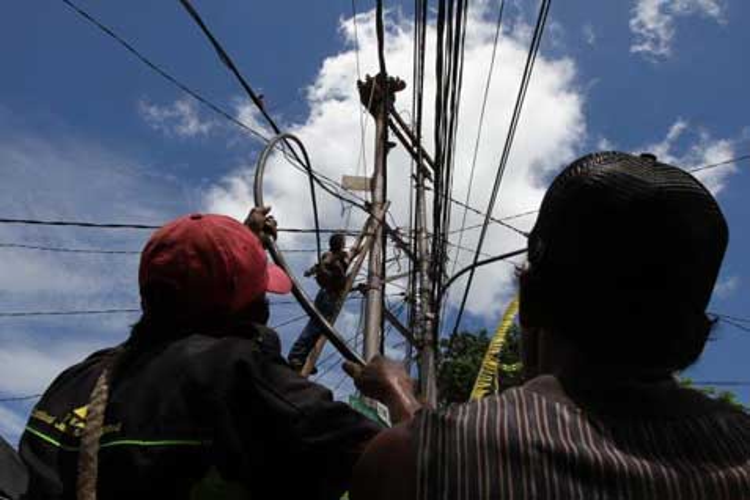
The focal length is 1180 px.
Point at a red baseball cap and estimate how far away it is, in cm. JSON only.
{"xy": [209, 264], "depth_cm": 177.9}
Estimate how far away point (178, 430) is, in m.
1.703
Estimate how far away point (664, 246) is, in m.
1.617
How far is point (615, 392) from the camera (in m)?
1.618
